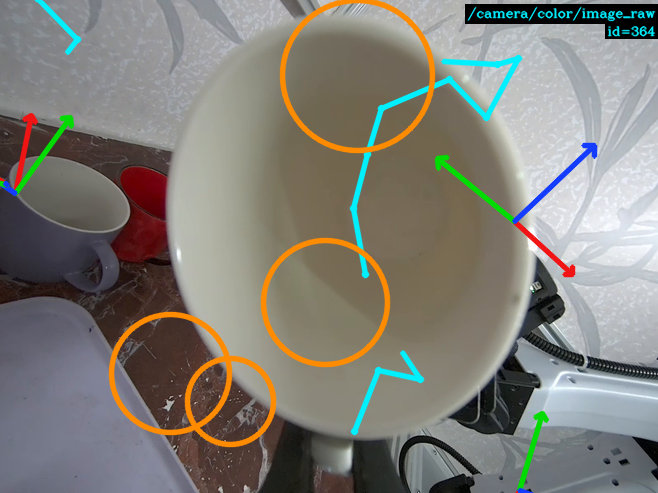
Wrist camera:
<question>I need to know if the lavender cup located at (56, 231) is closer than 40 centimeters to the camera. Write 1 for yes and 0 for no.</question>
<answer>1</answer>
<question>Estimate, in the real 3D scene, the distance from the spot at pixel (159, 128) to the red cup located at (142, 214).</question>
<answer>34.2 centimeters</answer>
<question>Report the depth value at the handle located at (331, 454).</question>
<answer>6.6 centimeters</answer>
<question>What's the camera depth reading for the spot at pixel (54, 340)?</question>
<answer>26.7 centimeters</answer>
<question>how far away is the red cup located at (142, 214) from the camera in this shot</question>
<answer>32.4 centimeters</answer>
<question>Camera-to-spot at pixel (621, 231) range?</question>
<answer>51.5 centimeters</answer>
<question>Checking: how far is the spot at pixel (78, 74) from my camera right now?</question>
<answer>41.8 centimeters</answer>
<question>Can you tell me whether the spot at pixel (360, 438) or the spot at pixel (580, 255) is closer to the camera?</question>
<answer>The spot at pixel (360, 438)</answer>
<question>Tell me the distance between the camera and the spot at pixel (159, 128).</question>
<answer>57.6 centimeters</answer>
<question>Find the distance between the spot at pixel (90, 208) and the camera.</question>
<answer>31.5 centimeters</answer>
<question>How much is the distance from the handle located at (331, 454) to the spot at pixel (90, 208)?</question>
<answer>37.0 centimeters</answer>
